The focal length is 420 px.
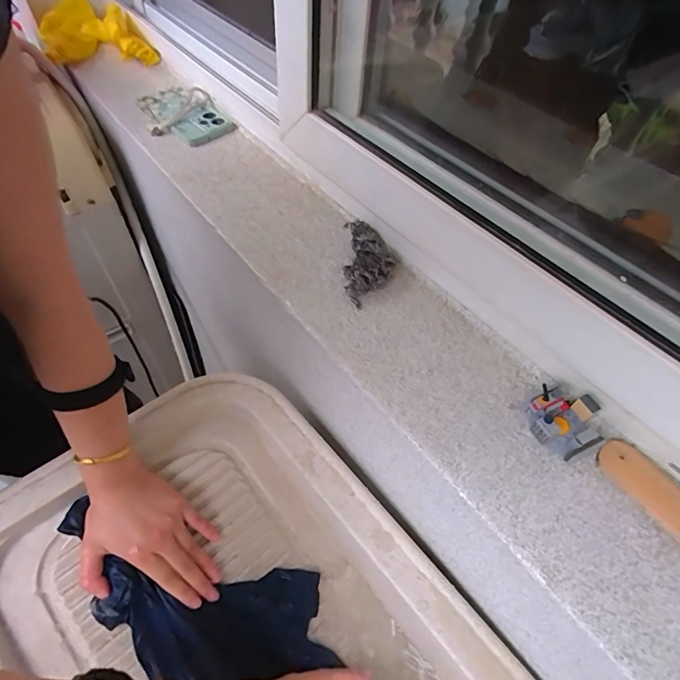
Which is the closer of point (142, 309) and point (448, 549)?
point (448, 549)

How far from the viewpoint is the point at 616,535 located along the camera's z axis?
322mm

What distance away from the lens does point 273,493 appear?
519 mm

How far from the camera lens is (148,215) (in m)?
0.803

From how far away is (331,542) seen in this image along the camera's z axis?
0.505m

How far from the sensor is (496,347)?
1.372ft

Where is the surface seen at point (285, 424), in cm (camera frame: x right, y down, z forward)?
(-6.6, 10.2, 51.0)

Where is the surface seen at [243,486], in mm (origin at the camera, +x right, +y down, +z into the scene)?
(-117, 178, 517)

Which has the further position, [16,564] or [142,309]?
[142,309]

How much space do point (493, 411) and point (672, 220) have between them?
1.391m

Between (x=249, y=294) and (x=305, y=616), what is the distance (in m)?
0.370

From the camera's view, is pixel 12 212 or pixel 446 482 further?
pixel 446 482

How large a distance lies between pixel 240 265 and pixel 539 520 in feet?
1.287

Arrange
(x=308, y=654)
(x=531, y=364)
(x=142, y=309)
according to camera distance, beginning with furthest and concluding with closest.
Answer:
(x=142, y=309) → (x=308, y=654) → (x=531, y=364)

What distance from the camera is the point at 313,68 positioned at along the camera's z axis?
440 mm

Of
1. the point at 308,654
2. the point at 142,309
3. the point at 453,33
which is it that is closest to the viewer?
the point at 308,654

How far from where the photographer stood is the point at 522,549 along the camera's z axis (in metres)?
0.317

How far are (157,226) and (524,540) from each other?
2.544 feet

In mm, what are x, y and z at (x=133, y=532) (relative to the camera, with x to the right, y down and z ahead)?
(-213, 199, 438)

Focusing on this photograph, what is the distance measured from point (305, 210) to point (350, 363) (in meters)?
0.231

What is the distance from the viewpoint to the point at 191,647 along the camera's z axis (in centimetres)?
42.4

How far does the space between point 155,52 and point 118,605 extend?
820 millimetres

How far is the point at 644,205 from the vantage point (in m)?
1.345
